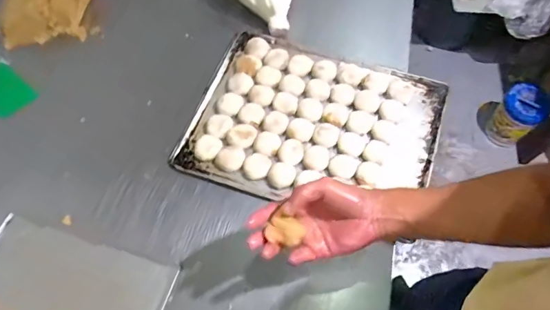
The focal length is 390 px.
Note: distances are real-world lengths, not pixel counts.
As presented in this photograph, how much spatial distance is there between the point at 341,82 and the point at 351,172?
207 mm

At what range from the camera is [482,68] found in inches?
74.65

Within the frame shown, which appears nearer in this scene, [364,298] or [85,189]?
[364,298]

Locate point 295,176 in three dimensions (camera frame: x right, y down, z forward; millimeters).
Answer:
(39, 40, 720)

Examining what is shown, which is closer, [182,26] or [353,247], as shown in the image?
[353,247]

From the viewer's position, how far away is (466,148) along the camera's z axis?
1.67 meters

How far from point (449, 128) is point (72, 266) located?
175.8cm

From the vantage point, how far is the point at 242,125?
0.75 metres

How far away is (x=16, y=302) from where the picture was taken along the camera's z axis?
0.72 metres

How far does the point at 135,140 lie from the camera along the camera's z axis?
2.719 ft

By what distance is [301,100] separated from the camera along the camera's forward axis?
778 mm

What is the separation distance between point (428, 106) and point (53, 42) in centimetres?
85.8

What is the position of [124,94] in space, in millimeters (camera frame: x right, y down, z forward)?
(-323, -131, 867)

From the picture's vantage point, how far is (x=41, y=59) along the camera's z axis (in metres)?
0.94

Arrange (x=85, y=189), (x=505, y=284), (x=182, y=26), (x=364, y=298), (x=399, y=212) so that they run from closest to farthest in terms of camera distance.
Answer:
(x=505, y=284) < (x=399, y=212) < (x=364, y=298) < (x=85, y=189) < (x=182, y=26)

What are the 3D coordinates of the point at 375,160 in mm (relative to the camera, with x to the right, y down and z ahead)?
(187, 10, 704)

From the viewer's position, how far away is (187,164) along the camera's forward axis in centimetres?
75.9

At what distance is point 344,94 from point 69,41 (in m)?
0.65

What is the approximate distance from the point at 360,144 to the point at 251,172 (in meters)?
0.21

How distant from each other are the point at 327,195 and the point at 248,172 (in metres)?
0.27

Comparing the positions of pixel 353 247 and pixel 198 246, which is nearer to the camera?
pixel 353 247

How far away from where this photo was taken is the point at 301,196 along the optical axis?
0.49m

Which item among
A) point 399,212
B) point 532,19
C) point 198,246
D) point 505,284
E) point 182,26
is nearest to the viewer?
point 505,284
